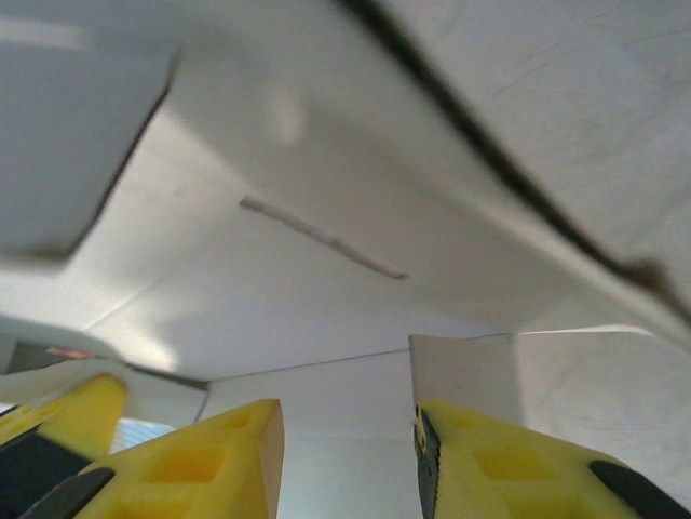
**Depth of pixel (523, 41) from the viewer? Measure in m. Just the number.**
0.202

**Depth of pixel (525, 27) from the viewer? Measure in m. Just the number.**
0.200

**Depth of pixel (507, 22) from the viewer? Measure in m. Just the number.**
0.206

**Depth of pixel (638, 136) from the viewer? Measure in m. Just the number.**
0.174

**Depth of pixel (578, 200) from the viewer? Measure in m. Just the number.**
0.195

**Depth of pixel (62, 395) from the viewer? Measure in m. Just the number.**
0.209

